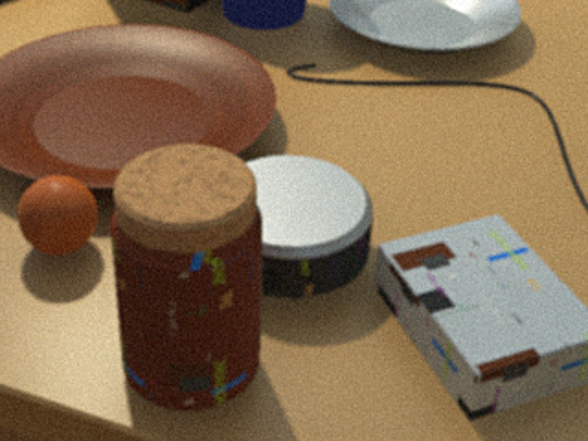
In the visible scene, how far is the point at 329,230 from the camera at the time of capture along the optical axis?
0.50m

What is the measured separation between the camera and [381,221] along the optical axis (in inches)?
22.26

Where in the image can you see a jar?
(188, 276)

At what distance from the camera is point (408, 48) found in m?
0.71

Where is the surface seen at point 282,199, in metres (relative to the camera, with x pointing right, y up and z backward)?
(-0.006, 0.011, -0.520)

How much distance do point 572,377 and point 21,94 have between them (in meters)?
0.38

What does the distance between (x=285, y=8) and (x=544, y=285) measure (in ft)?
1.10

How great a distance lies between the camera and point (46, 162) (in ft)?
1.91

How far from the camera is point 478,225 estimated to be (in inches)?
20.39

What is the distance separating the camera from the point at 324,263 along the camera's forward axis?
0.50 metres

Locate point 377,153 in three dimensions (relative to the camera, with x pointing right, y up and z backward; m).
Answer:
(0.051, 0.041, -0.618)

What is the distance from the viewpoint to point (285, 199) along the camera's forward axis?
1.706ft

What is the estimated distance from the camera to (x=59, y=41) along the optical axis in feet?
2.23
